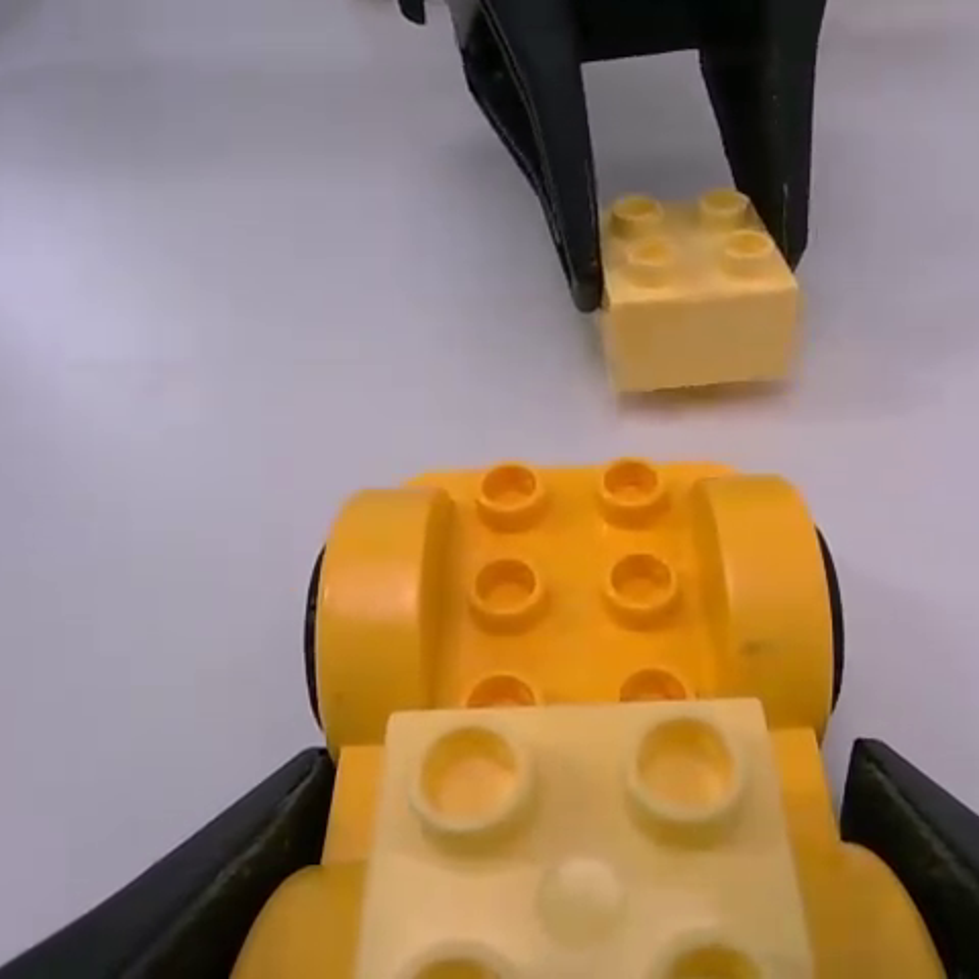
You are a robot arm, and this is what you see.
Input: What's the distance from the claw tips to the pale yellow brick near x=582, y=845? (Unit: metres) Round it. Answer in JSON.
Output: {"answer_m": 0.03}
